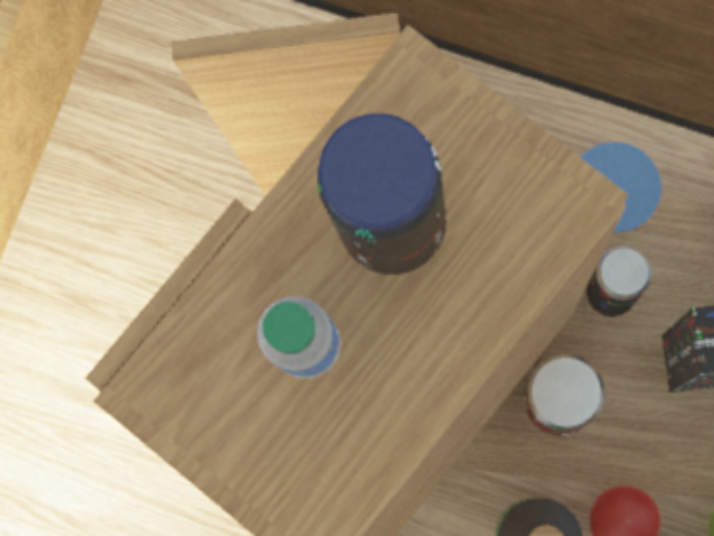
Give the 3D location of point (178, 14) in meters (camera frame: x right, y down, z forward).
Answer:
(-0.194, -0.276, 1.528)

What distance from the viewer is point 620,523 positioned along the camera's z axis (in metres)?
1.33

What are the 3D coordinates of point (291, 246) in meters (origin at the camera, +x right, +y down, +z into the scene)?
(-0.043, -0.014, 0.913)

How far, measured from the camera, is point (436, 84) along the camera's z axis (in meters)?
0.92

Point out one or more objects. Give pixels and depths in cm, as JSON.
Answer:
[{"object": "bottle", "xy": [298, 337], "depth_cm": 80.7}, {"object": "can", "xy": [618, 281], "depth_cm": 130.3}]

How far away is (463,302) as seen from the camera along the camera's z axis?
2.943ft

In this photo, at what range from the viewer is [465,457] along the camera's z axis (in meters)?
1.42

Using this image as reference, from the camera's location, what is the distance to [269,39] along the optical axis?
0.94 meters

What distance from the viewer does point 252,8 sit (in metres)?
1.52

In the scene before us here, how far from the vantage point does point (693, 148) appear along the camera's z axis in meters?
1.45

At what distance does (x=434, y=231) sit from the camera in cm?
83.3

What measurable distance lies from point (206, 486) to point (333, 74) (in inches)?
12.33
